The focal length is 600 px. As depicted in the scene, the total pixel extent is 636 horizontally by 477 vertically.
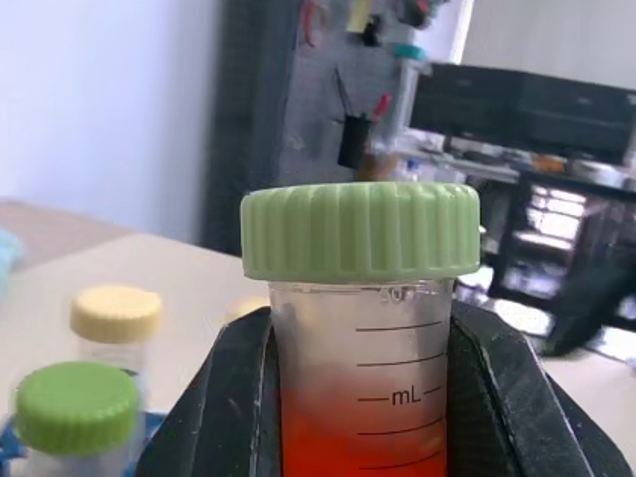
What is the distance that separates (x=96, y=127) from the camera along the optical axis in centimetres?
88.0

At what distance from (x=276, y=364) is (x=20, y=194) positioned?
794 mm

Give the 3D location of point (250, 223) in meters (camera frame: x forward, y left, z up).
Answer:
(0.084, 0.010, 0.002)

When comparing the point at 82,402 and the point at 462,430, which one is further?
the point at 82,402

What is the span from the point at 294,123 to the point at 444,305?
42.68 inches

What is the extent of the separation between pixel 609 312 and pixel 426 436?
149 mm

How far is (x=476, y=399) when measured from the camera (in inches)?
2.91

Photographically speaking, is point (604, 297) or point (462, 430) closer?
point (462, 430)

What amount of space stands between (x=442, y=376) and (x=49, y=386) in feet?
0.433

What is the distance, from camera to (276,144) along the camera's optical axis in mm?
1110

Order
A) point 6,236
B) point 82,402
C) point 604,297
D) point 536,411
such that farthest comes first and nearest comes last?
point 6,236, point 604,297, point 82,402, point 536,411

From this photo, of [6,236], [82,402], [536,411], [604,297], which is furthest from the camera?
[6,236]

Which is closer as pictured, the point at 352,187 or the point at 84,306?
the point at 352,187

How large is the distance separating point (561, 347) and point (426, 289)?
5.54 inches

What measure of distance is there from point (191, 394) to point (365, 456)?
0.084 feet

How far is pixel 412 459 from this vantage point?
0.081 meters

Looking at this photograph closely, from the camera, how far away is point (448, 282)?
8.4 centimetres

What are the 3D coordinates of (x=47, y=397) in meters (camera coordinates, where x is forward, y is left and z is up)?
(0.166, 0.077, -0.045)

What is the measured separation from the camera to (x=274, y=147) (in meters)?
1.114

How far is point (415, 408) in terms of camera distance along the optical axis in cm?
8.1

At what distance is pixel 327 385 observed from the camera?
0.081m

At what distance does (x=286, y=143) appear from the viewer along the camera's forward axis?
1132 millimetres

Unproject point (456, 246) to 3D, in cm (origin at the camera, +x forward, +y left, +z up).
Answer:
(7.9, -1.8, -0.1)
